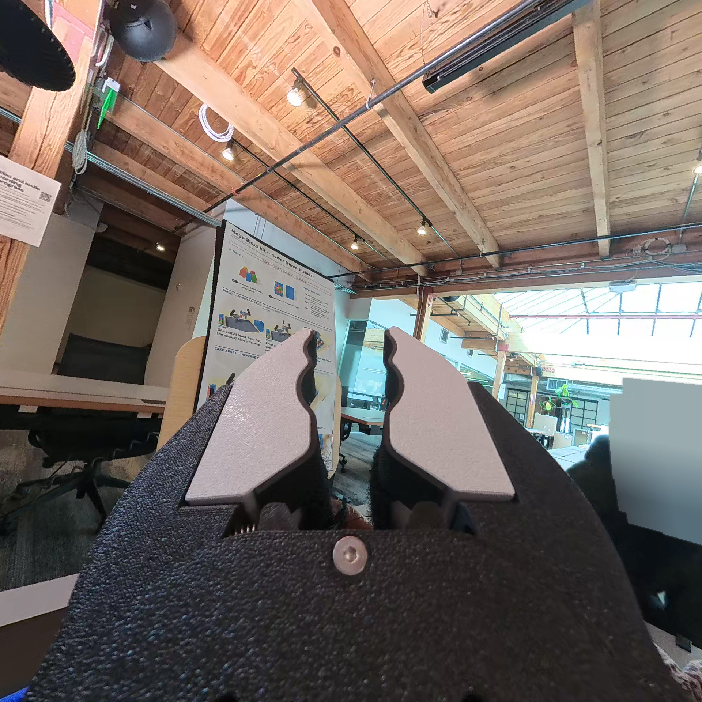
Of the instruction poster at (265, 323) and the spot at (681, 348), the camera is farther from the spot at (681, 348).
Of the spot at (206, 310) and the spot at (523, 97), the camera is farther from the spot at (206, 310).
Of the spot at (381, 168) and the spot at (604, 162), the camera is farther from the spot at (381, 168).
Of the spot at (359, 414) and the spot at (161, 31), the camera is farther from the spot at (359, 414).
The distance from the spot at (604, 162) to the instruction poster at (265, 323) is 3.2m.
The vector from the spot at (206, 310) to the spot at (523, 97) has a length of 4.3m.
